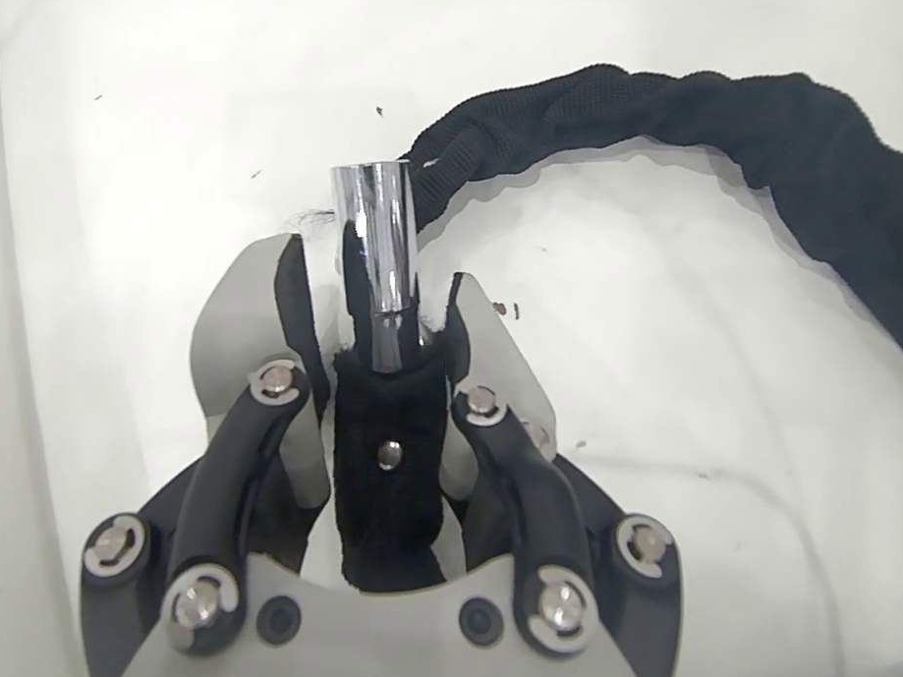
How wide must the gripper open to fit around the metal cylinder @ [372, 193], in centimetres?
1.7 centimetres

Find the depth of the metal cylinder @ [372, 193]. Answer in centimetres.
10.8 centimetres

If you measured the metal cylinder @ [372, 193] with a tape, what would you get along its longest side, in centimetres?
4.8 centimetres

